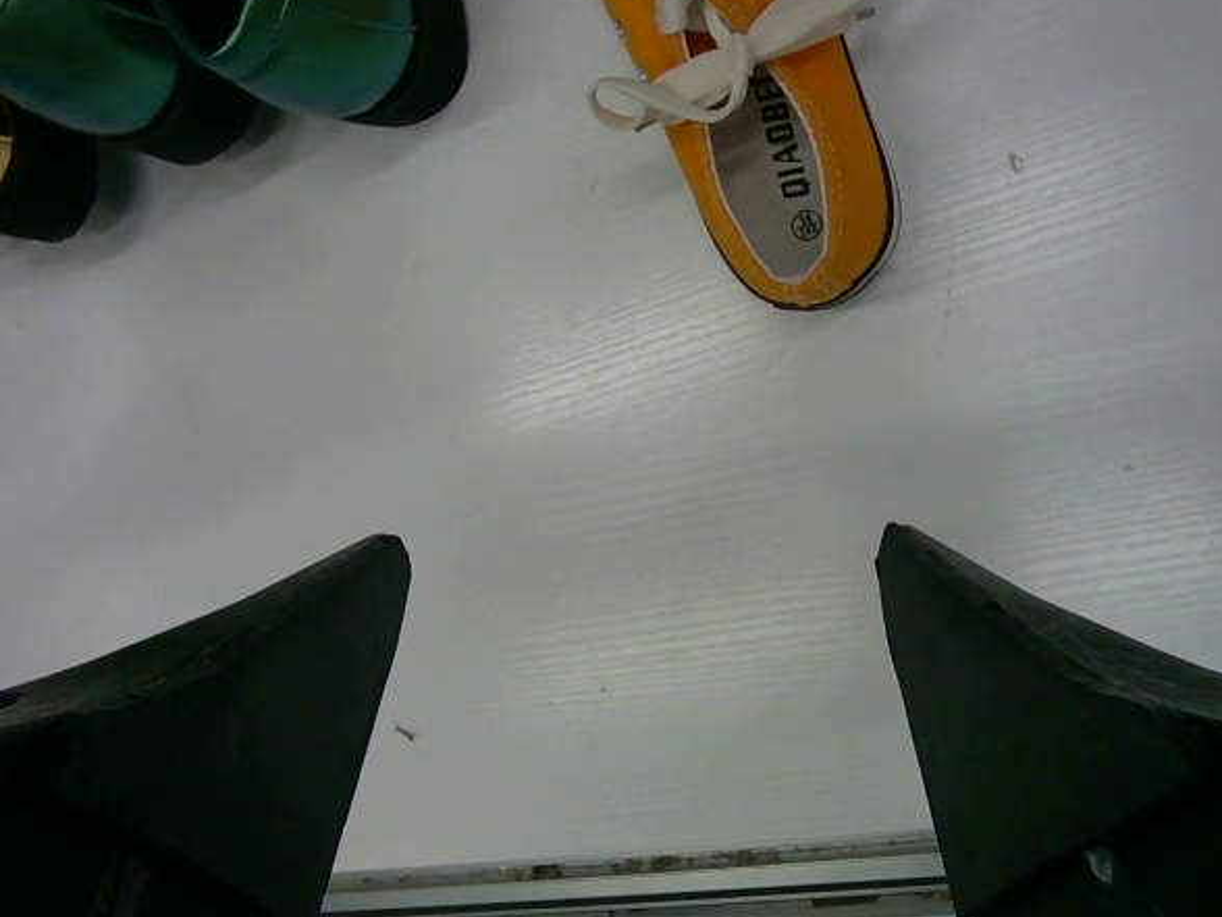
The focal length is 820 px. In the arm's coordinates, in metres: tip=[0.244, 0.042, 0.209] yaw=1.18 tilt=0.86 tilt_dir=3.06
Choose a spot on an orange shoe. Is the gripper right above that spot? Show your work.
Orange shoe: at (732, 23)
Where the gripper would land: (815, 457)
Offset right in the image ≈ -0.012 m
Offset up in the image ≈ 0.140 m
Image right, in the arm's axes = (cos(yaw), sin(yaw)) = (cos(1.18), sin(1.18)) = (0.381, 0.925)
Image up, in the arm's axes = (-sin(yaw), cos(yaw)) = (-0.925, 0.381)
Move = offset right * image right + offset up * image up = -0.012 * (0.381, 0.925) + 0.140 * (-0.925, 0.381) = (-0.134, 0.042) m
Target = tip + move = (0.244, 0.042) + (-0.134, 0.042) = (0.110, 0.084) m
Length of the move = sqrt((-0.134)^2 + 0.042^2) = 0.140 m
Lined up (within 0.02 m)? 0.140 >= 0.02, so no
